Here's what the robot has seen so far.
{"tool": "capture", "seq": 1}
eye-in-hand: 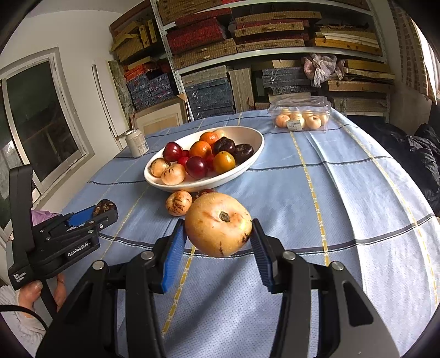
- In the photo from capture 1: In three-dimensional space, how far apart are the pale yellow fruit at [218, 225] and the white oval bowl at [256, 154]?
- 7.3 inches.
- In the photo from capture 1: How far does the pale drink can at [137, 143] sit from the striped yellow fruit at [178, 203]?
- 15.0 inches.
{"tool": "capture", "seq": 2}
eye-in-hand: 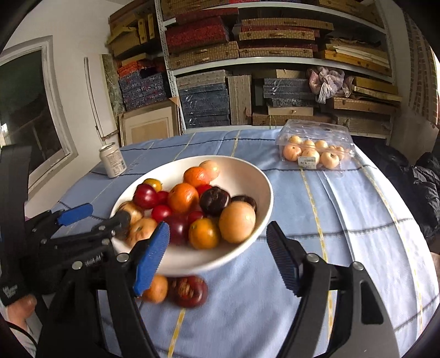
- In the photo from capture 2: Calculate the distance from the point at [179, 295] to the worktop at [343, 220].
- 9.4 inches.
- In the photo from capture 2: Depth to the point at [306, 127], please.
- 13.4 inches.
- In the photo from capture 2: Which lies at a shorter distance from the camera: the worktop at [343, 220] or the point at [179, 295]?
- The point at [179, 295].
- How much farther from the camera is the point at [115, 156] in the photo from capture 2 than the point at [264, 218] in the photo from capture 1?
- 7.6 inches.
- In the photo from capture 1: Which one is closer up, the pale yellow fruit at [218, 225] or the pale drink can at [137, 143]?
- The pale yellow fruit.
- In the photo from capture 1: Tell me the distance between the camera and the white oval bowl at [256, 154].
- 10.5 inches.
